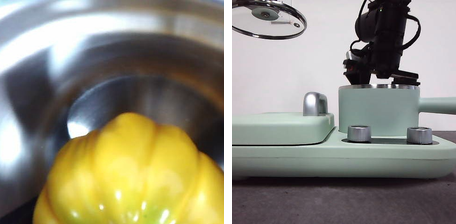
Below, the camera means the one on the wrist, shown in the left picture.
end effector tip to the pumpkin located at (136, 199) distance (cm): 5.0
